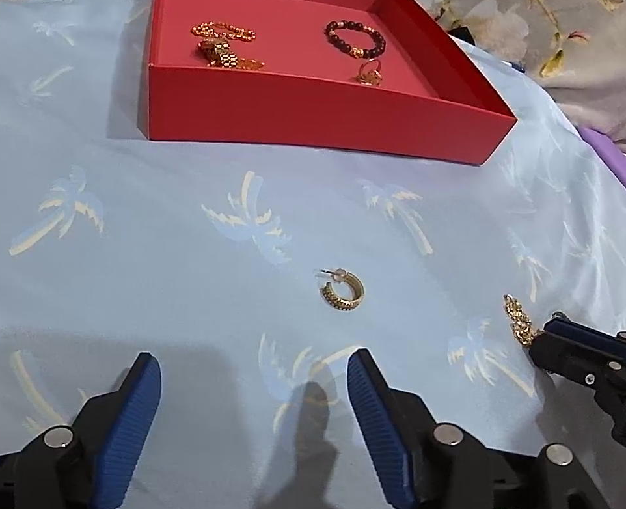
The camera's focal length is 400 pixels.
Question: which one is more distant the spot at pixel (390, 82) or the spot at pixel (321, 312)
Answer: The spot at pixel (390, 82).

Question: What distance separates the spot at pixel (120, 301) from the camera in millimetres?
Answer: 134 mm.

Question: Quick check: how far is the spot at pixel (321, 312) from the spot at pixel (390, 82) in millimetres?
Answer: 233 mm.

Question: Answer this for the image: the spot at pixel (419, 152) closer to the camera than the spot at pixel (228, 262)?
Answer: Nope.

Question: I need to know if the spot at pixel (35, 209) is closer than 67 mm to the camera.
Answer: Nope.

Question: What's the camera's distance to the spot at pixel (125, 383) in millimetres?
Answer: 93 mm.

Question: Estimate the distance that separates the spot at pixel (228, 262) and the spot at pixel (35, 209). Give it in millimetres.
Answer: 91 mm.

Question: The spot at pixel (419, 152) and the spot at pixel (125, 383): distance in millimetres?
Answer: 231 mm.

